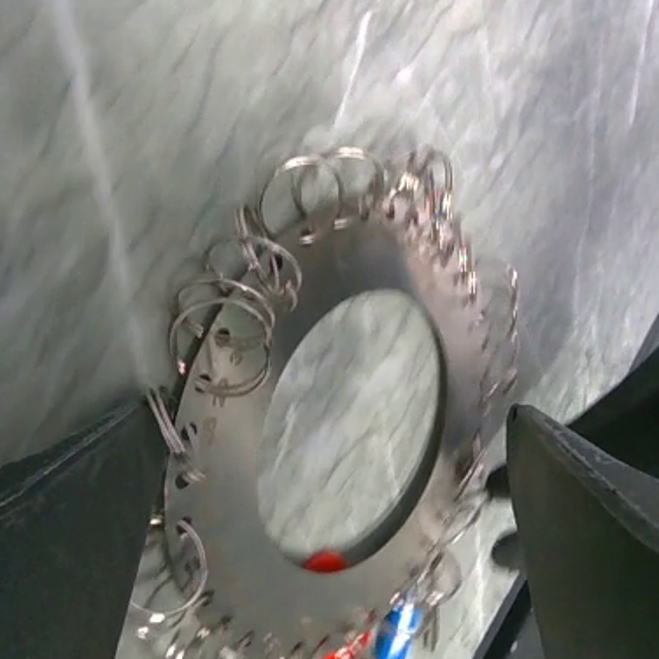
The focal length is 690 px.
(1) Relative to the gripper, how far over to the left or right is the blue-tagged key at (400, 626)? Tell me briefly.
Solution: Close to 0.021m right.
(2) For this image, determine the depth of the blue-tagged key at (400, 626). Tell me briefly.
Solution: Roughly 0.254m from the viewpoint.
